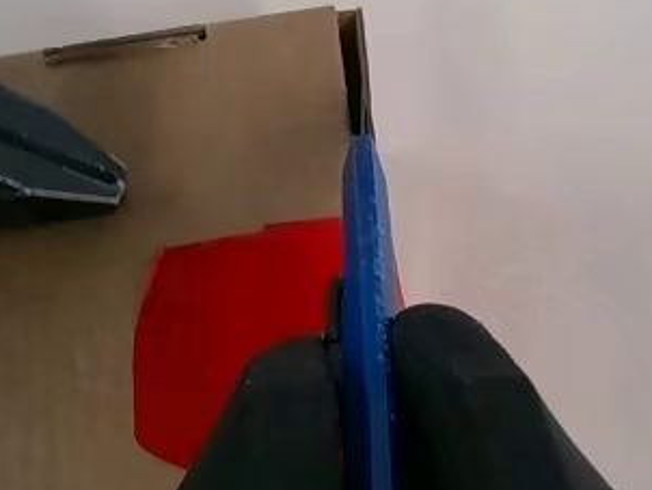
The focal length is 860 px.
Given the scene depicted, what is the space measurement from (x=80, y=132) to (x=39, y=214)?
0.069ft

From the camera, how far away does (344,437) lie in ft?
0.237

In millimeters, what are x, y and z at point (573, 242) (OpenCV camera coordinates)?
(63, -1, 217)

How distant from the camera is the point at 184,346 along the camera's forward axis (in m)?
0.135

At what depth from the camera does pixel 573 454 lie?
0.065 m

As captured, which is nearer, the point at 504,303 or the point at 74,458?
the point at 74,458

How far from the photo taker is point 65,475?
128mm

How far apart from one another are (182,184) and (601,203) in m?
0.120

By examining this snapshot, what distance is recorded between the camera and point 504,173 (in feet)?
0.743

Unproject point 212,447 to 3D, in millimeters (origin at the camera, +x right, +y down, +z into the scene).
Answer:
(-9, 17, 69)

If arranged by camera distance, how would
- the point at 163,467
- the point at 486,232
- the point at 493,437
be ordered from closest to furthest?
the point at 493,437, the point at 163,467, the point at 486,232

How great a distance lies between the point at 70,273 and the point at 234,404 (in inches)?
3.15

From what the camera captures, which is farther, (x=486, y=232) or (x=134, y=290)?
(x=486, y=232)

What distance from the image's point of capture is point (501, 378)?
0.235 feet

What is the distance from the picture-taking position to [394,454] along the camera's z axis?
7.1 cm

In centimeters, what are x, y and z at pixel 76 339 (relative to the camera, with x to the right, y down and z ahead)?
(-4.1, 1.6, 13.9)

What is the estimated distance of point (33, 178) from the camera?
137 mm

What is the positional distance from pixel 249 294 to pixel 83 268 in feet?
0.099

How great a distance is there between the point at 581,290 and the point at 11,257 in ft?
0.446

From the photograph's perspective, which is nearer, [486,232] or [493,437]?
[493,437]

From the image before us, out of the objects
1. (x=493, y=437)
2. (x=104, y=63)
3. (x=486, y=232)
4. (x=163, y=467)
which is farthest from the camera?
(x=486, y=232)

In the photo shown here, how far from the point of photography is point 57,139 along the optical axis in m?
0.139

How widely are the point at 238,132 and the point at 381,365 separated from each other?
0.275ft
